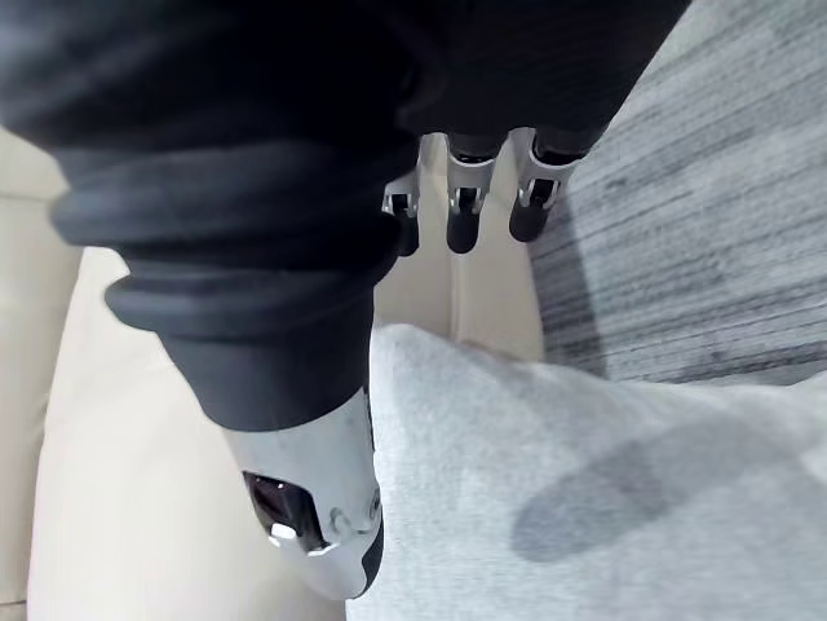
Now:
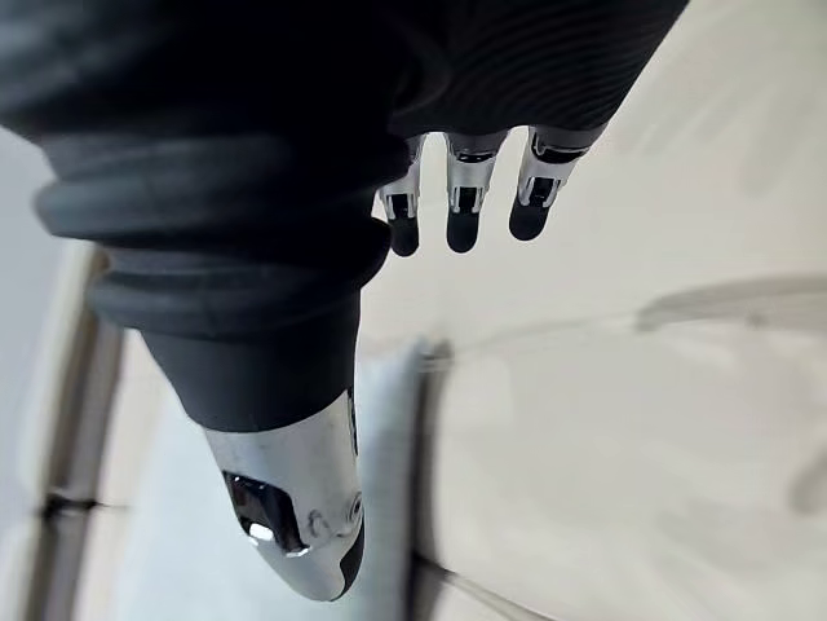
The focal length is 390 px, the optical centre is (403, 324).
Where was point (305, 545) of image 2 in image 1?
on the gripper
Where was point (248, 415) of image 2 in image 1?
on the gripper
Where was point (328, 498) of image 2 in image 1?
on the gripper
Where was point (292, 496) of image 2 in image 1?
on the gripper
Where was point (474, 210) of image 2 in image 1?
on the gripper
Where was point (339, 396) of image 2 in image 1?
on the gripper
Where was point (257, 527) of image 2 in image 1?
on the gripper
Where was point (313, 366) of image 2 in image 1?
on the gripper
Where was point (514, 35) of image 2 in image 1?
on the gripper
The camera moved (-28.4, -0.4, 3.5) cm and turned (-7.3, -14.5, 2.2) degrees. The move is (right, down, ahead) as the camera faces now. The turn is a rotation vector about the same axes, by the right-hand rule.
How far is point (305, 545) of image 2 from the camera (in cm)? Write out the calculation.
Same point in image 1: it moves with the camera, so can't triangulate
Depth ~ 7.7 cm
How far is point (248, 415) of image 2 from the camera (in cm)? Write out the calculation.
Same point in image 1: it moves with the camera, so can't triangulate
Depth ~ 6.5 cm
